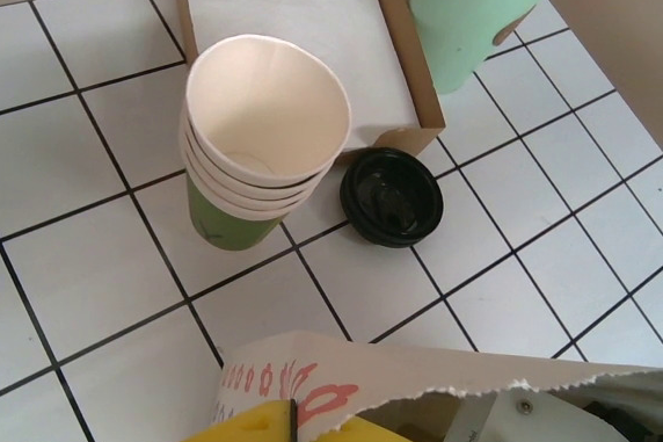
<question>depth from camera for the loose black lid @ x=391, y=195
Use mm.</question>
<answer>409 millimeters</answer>
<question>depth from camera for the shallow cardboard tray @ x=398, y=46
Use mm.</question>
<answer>448 millimeters</answer>
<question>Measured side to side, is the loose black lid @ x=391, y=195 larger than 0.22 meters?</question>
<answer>no</answer>
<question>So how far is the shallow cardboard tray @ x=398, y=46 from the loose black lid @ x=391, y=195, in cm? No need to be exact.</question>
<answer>16 centimeters</answer>
